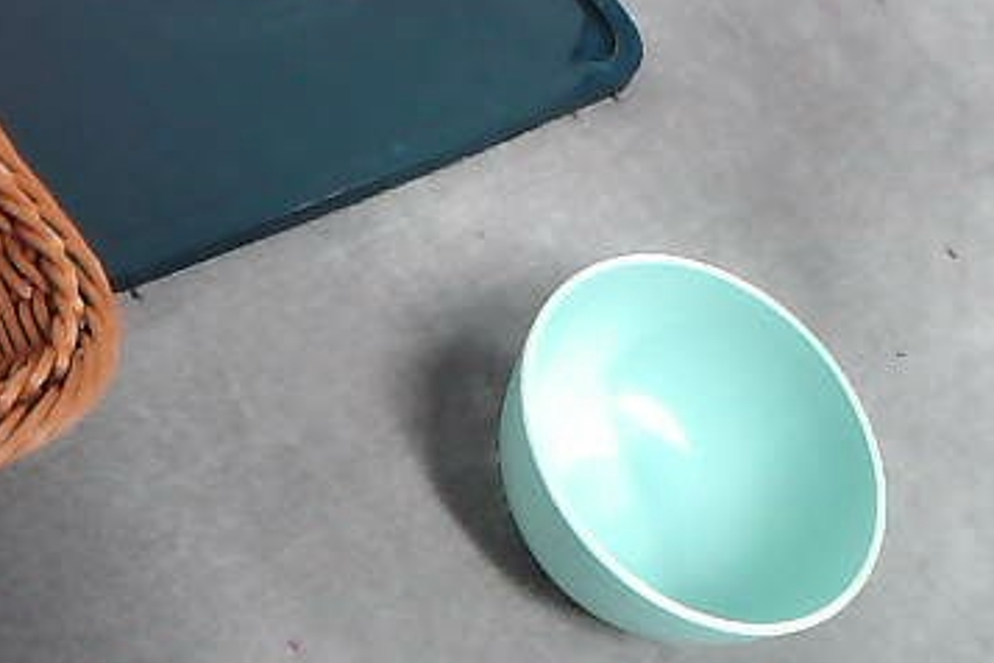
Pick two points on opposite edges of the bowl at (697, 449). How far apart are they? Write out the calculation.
True span ≈ 11.7 cm
Opposite edges: (499, 448), (875, 448)
Apparent span = 875 − 499 = 376 px
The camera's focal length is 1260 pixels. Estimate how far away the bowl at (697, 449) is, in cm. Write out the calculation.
Depth = focal length × true span / apparent span = 1260 × 11.7 / 376 = 39.2 cm
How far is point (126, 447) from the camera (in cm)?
33.6
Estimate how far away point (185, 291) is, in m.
0.365
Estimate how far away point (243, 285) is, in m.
0.376
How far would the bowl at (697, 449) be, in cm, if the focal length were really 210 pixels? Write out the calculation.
Depth = focal length × true span / apparent span = 210 × 11.7 / 376 = 6.5 cm
